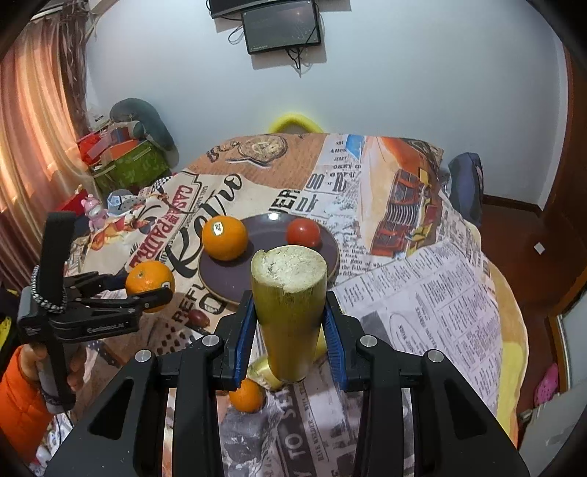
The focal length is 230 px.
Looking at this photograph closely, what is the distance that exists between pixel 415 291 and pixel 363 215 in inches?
6.67

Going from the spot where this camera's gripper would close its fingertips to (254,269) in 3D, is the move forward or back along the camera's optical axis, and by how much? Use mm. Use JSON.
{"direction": "back", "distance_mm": 31}

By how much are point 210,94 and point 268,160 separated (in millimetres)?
1022

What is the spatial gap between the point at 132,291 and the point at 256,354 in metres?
0.151

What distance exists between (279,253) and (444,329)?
22.7cm

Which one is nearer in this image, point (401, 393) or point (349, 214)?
point (401, 393)

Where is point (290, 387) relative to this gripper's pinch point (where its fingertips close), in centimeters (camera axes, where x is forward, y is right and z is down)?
(5.9, 0.2, 10.4)

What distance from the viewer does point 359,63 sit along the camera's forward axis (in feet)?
2.853

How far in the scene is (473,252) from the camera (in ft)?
0.862

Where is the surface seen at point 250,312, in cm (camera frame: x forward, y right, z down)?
(9.8, -1.7, 3.1)

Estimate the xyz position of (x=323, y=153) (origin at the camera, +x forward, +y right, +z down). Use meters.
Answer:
(0.531, 0.089, -0.223)

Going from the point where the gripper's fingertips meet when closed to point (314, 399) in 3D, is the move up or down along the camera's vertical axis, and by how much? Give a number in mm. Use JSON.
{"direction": "down", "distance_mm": 112}

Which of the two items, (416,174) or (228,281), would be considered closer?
(228,281)

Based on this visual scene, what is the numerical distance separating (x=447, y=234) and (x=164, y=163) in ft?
5.817

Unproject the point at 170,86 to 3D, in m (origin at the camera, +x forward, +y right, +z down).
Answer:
(1.093, -0.780, -1.041)

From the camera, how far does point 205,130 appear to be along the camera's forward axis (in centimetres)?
131.0

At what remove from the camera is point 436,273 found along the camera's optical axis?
0.252 meters

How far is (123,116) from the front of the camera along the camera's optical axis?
109.3 cm

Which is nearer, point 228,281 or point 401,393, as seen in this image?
point 401,393

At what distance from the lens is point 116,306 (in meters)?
0.149

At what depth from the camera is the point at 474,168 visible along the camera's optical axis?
2.936 feet

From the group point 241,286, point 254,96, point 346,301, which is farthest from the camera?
point 254,96

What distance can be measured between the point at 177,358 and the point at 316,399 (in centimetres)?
16.7

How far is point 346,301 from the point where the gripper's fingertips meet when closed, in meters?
0.147

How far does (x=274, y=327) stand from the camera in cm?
10.1

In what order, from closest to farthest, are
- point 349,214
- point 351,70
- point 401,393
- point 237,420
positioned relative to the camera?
1. point 401,393
2. point 237,420
3. point 349,214
4. point 351,70

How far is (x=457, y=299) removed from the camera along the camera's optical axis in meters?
0.220
